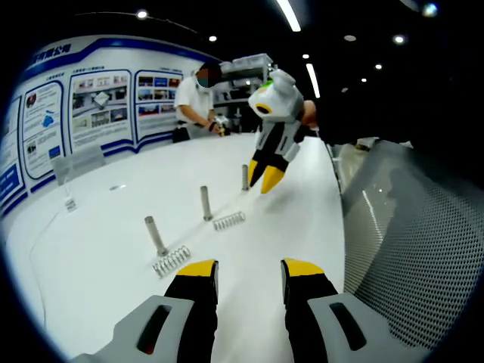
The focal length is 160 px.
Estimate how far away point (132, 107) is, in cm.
158.9
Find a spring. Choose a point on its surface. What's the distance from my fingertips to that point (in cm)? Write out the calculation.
Where the fingertips would meet: pixel (250, 260), depth: about 11.6 cm
Spring: pixel (236, 218), depth: about 26.0 cm
Forward = object depth - fingertip depth = 26.0 - 11.6 = 14.4 cm
Right of the fingertips: about -2.0 cm
Down from the fingertips: about -0.4 cm
Distance = sqrt(forward^2 + right^2 + down^2) = sqrt(14.4^2 + (-2.0)^2 + (-0.4)^2) = 14.5 cm
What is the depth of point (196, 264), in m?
0.094
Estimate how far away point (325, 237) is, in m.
0.211
